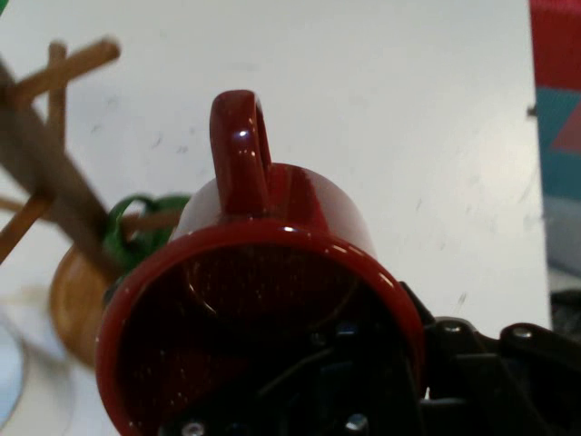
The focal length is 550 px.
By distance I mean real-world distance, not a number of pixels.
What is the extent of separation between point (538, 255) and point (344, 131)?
0.214 m

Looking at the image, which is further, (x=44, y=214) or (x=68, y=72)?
(x=44, y=214)

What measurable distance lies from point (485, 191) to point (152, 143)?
0.326 meters

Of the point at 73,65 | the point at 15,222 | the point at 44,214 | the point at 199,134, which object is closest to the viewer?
the point at 73,65

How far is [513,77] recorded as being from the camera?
0.578 meters

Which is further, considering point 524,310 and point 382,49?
point 382,49

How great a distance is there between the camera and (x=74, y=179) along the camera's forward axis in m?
0.291

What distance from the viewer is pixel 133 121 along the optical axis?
0.570m

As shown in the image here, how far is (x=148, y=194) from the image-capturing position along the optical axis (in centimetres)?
52.7

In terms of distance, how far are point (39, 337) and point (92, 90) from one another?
26.9 centimetres

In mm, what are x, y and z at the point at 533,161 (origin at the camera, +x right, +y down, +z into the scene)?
(231, -54, 528)

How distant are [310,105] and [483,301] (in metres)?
0.257

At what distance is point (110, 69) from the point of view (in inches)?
23.85

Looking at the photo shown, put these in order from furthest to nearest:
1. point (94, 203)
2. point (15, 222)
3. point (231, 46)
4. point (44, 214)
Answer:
1. point (231, 46)
2. point (94, 203)
3. point (44, 214)
4. point (15, 222)

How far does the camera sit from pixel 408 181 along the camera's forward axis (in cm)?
52.2

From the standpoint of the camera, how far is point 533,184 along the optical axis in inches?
20.26

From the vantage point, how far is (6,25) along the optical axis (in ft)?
2.113

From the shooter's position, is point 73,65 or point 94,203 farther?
point 94,203

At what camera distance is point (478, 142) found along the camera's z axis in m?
0.540

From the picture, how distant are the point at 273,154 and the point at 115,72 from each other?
0.682 feet

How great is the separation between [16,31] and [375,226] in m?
0.473

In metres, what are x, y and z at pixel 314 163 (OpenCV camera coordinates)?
(0.023, -0.053, 0.536)

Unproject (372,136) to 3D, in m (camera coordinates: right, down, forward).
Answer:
(0.081, -0.081, 0.548)
